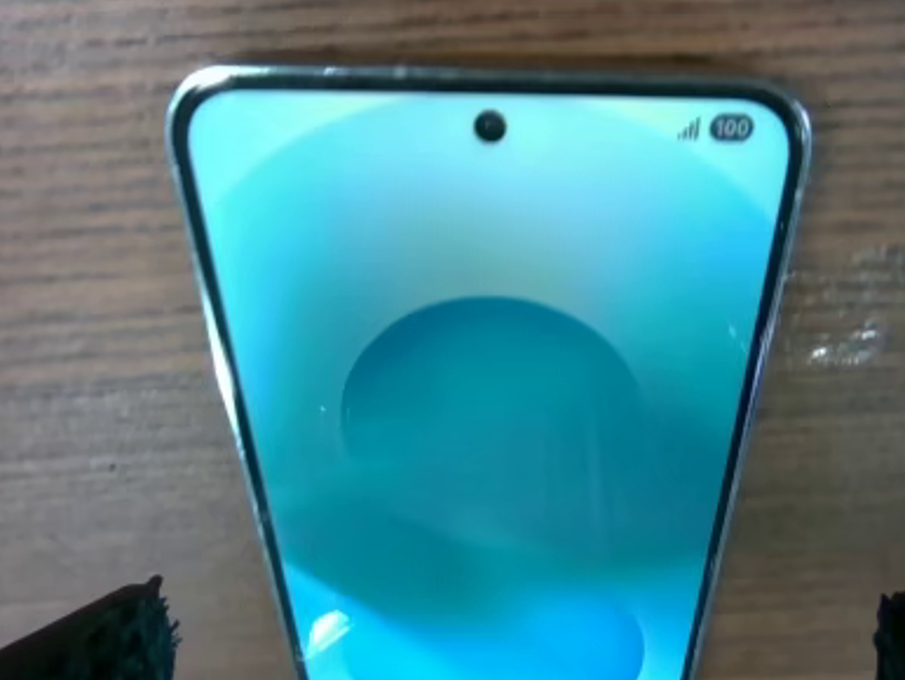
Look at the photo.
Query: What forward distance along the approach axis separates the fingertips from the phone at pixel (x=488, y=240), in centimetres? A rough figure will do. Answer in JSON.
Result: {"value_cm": 2}
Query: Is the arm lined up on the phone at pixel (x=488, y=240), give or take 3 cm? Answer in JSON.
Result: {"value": false}
